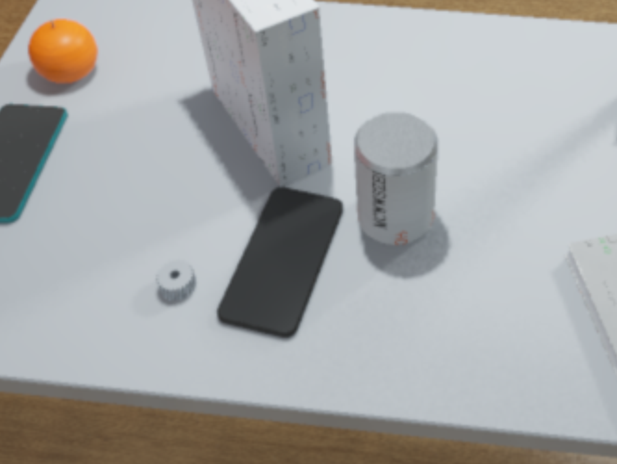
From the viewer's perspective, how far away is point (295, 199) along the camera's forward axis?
2.661 ft

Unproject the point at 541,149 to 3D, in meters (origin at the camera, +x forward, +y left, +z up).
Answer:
(0.834, -0.240, 0.084)

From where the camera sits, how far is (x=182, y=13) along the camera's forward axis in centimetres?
100.2

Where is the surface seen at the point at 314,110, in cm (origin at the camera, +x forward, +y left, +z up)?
(77.2, -0.5, 11.3)

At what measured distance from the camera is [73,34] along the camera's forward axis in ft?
2.951

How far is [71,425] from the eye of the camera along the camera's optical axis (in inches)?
55.88

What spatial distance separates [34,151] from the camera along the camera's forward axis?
87.5cm

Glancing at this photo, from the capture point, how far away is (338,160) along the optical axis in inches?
33.33

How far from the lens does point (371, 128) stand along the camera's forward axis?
0.720m

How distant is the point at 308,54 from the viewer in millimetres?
716
